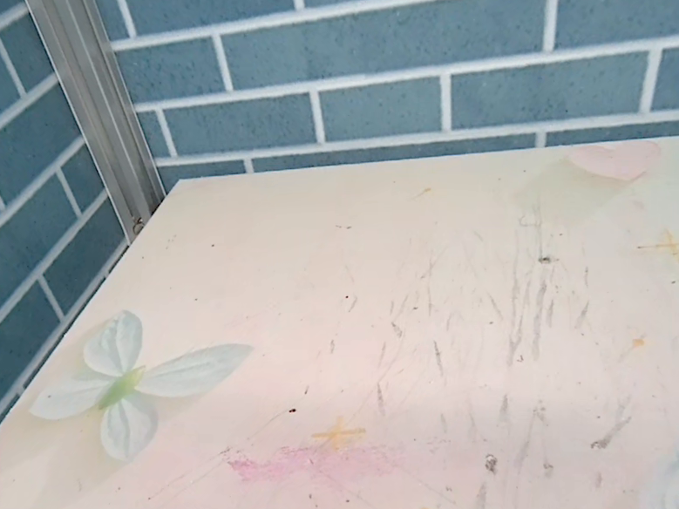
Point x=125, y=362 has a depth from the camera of 0.32 m.
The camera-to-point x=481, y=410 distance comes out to 0.25 m.
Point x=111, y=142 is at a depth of 0.48 m.
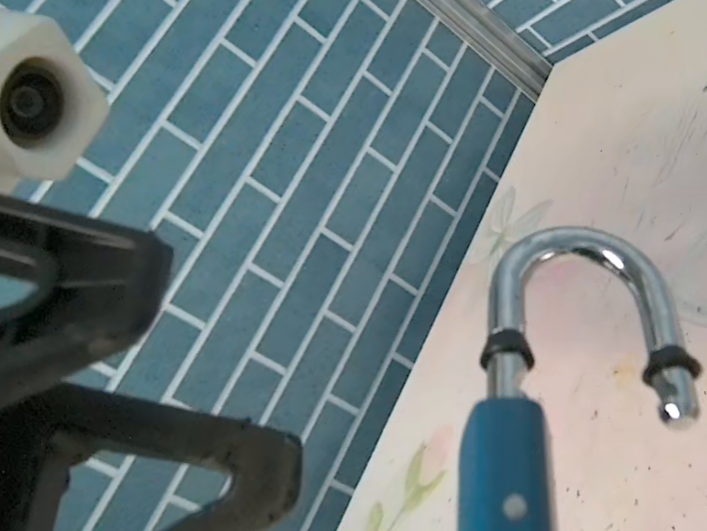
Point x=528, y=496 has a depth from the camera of 0.08 m.
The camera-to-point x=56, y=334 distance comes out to 0.11 m.
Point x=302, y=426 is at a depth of 0.67 m.
